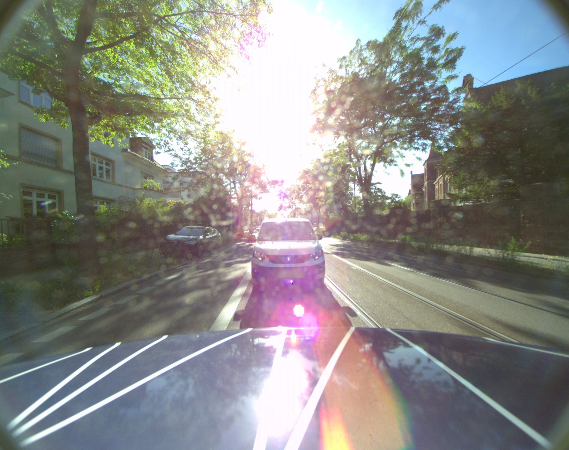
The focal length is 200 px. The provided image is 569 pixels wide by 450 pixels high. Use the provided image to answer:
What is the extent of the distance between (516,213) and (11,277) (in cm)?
1875

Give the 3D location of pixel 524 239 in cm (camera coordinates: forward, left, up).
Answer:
(830, -991, -52)

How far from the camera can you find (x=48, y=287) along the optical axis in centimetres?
499

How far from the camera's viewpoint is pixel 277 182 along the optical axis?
37628 mm

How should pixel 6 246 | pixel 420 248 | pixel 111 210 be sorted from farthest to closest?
1. pixel 111 210
2. pixel 420 248
3. pixel 6 246

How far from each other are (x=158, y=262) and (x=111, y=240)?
4.04 meters

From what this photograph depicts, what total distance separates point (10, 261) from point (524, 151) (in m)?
22.5

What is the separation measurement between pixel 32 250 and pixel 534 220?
1852cm

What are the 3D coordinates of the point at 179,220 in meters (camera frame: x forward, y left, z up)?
(24.63, 13.15, 0.80)

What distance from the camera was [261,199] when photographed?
137ft

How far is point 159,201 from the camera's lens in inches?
735

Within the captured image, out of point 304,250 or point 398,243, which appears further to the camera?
point 398,243

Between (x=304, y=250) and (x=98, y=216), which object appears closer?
(x=304, y=250)

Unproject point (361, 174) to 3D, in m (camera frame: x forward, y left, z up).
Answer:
(14.71, -5.62, 3.85)

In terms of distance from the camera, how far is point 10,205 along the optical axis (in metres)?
9.99

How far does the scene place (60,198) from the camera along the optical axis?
12350 millimetres

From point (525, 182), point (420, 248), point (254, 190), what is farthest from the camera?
point (254, 190)

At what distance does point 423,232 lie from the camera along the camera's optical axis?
14.1 meters

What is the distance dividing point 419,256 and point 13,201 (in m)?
20.3

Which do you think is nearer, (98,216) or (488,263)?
(488,263)

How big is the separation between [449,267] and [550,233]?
4.13 metres

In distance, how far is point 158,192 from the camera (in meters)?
20.3

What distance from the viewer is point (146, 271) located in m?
7.11
